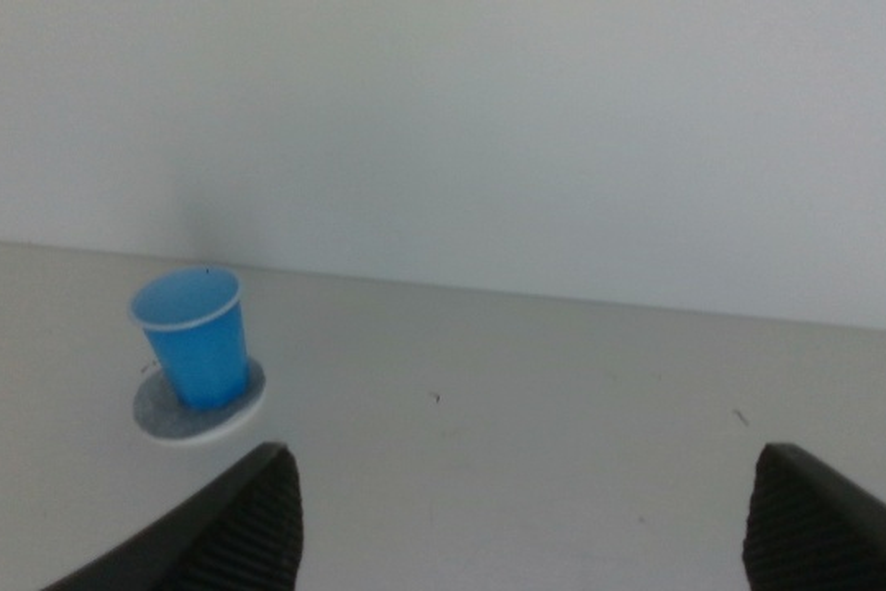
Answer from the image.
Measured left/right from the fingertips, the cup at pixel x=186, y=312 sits 20.6 cm left.
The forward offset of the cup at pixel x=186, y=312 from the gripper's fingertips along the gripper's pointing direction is 34.8 cm.
